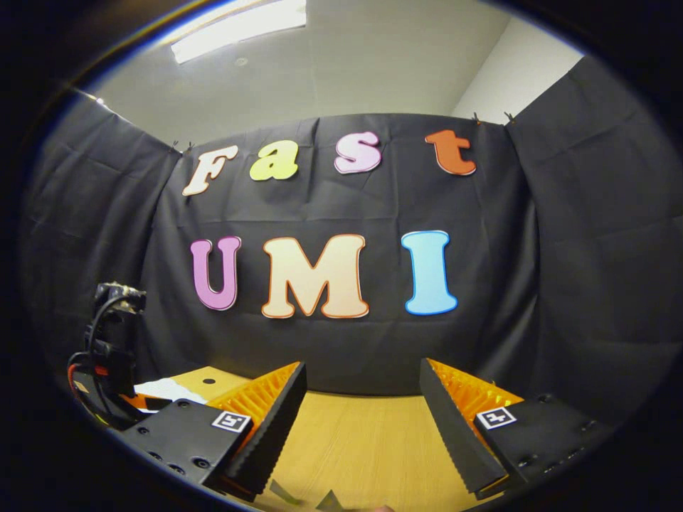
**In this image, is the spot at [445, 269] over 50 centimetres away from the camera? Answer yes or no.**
Yes.

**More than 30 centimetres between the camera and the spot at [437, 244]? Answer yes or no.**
Yes.

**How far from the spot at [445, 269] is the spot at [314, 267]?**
44.1 centimetres.

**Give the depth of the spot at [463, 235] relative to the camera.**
70.7 centimetres.

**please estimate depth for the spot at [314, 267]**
76.7 centimetres.

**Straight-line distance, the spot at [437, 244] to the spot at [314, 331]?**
53.2 centimetres.

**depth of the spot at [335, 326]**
71.2 centimetres.

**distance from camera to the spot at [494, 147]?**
73.2 centimetres.

